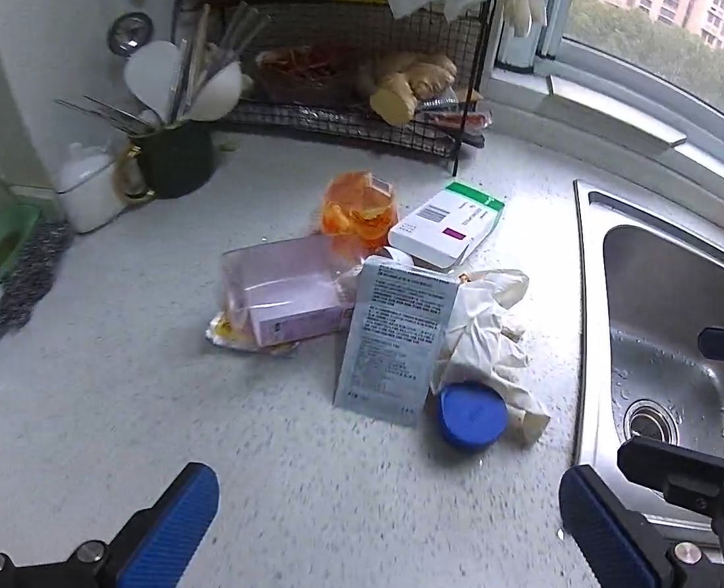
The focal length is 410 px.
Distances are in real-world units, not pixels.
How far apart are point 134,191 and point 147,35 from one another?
19.6cm

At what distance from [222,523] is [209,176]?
0.35 meters

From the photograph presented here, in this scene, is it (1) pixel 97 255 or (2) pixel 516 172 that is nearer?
(1) pixel 97 255

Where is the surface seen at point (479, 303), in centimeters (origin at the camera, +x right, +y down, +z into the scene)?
(7.9, 0.6, 26.7)

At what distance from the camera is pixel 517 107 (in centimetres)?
47.5

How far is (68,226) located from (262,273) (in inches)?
10.89

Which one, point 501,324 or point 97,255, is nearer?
point 501,324

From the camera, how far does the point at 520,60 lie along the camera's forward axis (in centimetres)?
46.7

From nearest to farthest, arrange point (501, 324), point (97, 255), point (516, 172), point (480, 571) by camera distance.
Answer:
point (480, 571)
point (501, 324)
point (97, 255)
point (516, 172)

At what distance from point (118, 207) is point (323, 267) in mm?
271

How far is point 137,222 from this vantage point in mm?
380

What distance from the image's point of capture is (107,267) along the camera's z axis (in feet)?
1.12

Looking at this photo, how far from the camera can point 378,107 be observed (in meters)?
0.39

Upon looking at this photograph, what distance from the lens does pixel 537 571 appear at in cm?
18.9

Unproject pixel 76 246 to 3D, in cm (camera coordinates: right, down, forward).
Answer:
(-31.2, -6.3, 36.2)

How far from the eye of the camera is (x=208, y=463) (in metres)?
0.23

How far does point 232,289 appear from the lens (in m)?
0.26

